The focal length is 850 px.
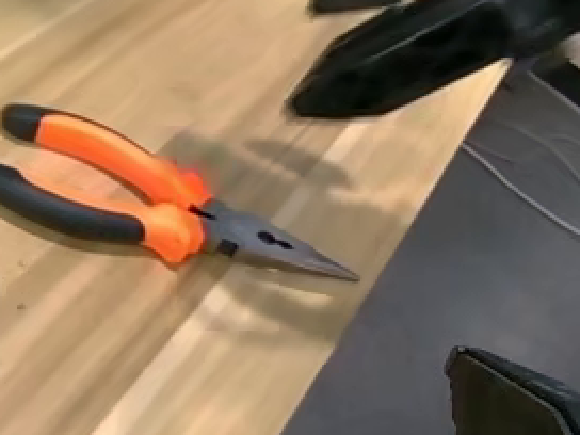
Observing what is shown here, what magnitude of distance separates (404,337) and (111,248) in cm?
96.3

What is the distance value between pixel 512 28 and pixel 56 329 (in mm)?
176

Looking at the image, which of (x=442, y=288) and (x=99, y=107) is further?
(x=442, y=288)

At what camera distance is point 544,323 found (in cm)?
141.1

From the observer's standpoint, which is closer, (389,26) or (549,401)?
(549,401)

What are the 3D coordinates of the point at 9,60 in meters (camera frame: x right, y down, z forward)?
(-0.124, -0.069, 0.365)

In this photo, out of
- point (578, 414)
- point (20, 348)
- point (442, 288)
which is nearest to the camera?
point (578, 414)

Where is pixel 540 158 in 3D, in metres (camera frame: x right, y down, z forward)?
(0.474, -0.109, 1.724)

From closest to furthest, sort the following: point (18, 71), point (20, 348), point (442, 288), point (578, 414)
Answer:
point (578, 414) → point (20, 348) → point (18, 71) → point (442, 288)

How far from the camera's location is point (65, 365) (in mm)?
274

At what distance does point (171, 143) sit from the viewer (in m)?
0.372

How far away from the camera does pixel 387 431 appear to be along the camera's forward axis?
1.109 metres

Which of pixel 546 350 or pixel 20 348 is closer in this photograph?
pixel 20 348

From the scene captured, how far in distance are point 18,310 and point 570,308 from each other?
4.299ft

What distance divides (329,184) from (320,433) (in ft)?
2.381

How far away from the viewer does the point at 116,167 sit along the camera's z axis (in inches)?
13.26

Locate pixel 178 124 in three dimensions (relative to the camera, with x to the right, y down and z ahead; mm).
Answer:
(-52, -41, 382)

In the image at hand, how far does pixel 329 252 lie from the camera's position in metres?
0.366

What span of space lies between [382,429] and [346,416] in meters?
0.053

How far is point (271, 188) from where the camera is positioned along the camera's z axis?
37.9cm

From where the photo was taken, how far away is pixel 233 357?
1.003 feet

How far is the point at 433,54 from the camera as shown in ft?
0.913

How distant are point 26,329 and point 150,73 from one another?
0.161 m
